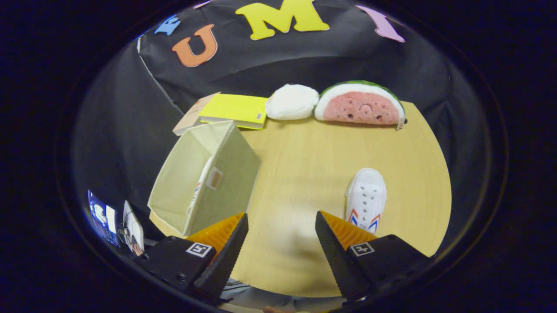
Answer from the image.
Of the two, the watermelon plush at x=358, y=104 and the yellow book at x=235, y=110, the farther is the yellow book.
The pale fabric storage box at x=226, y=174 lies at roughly 25.1 centimetres from the camera.
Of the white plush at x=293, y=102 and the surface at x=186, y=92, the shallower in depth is the white plush at x=293, y=102.
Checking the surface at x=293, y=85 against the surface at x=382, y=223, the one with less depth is the surface at x=382, y=223.
